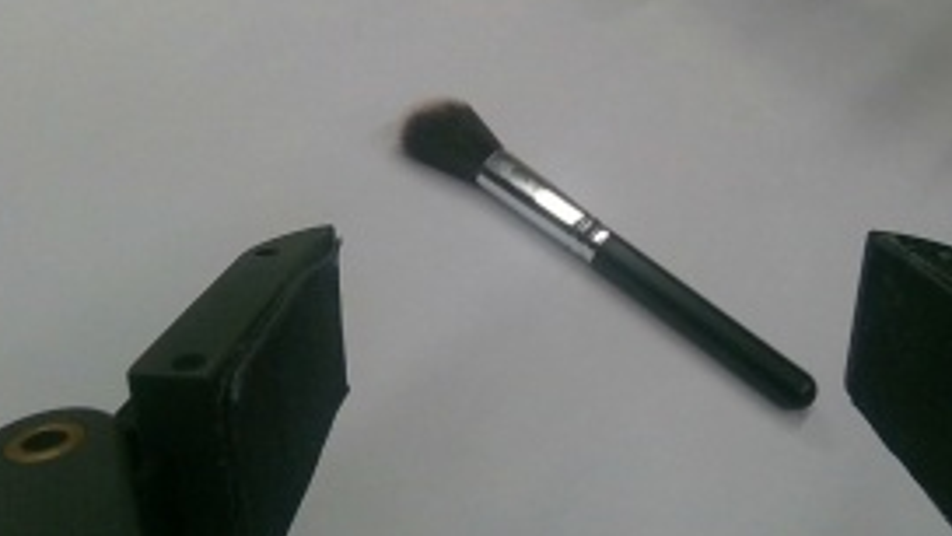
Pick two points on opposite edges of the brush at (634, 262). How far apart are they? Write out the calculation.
Physical size ≈ 14.8 cm
Edges: (415, 113), (814, 385)
Apparent size = sqrt((814 - 415)^2 + (385 - 113)^2) = 483 px
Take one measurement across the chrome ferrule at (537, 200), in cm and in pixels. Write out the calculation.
Physical size ≈ 4.6 cm
Edges: (484, 163), (599, 243)
Apparent size = sqrt((599 - 484)^2 + (243 - 163)^2) = 140 px
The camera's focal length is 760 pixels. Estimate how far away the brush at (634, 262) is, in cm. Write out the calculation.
Depth = focal length * physical size / apparent size = 760 * 14.8 / 483 = 23.3 cm
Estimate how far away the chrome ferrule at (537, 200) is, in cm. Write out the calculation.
Depth = focal length * physical size / apparent size = 760 * 4.6 / 140 = 25.0 cm
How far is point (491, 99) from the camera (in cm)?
27.8
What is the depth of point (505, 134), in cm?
26.8
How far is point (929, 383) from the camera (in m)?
0.085
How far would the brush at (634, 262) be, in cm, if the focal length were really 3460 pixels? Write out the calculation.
Depth = focal length * physical size / apparent size = 3460 * 14.8 / 483 = 106.0 cm
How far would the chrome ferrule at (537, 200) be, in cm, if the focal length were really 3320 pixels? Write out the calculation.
Depth = focal length * physical size / apparent size = 3320 * 4.6 / 140 = 109.1 cm
